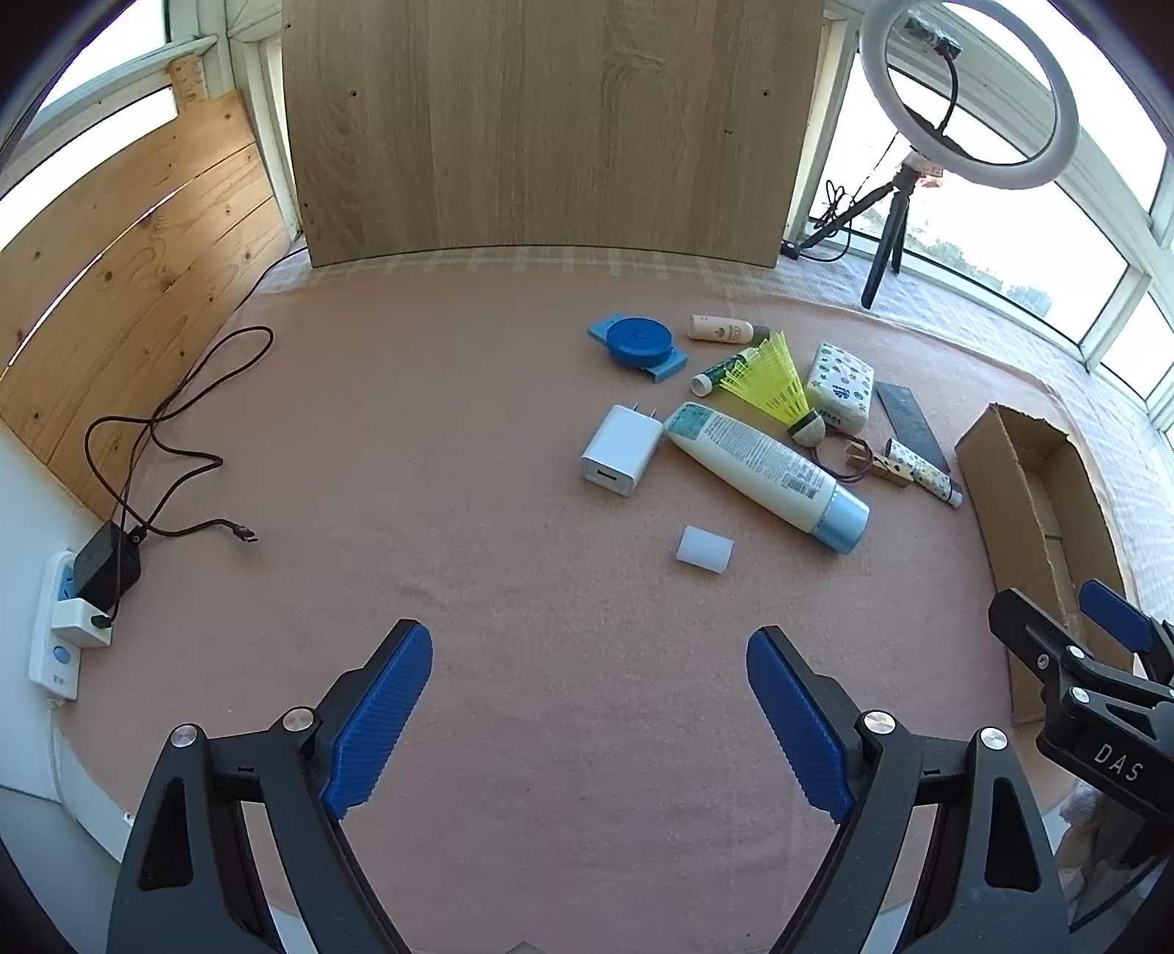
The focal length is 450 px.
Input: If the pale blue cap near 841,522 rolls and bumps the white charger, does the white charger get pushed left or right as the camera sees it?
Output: left
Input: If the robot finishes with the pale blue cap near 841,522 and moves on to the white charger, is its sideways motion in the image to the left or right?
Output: left
